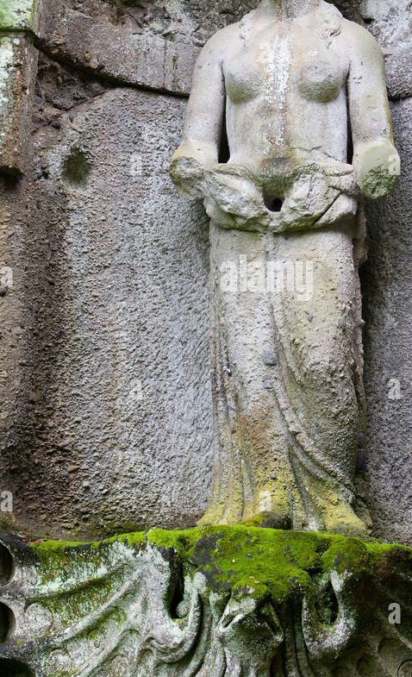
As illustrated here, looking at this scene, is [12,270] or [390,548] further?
[12,270]

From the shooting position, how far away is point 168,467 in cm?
530

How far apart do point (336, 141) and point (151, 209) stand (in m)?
1.02

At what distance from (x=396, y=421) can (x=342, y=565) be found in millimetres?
1368

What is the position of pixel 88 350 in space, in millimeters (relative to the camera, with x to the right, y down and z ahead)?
(-518, 53, 5277)

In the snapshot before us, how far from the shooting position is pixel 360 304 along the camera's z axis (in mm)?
4983

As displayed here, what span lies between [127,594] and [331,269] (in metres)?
1.51

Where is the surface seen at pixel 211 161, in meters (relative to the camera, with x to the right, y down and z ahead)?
(0.02, -0.74, 4.99)

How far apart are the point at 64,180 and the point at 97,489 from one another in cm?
140

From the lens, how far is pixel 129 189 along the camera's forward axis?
218 inches

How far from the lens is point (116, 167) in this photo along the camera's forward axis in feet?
18.2

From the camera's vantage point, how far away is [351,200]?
4.81 m

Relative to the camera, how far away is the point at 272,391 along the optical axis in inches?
186

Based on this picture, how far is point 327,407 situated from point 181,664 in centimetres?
115

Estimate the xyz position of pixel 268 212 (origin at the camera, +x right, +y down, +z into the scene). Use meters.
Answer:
(0.26, -0.52, 4.86)

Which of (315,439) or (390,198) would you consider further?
(390,198)

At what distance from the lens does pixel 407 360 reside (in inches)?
210

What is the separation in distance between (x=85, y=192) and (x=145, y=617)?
6.79 ft

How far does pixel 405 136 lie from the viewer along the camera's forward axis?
5565 mm

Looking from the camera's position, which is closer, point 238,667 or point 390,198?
point 238,667

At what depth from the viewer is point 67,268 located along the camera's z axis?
532 centimetres
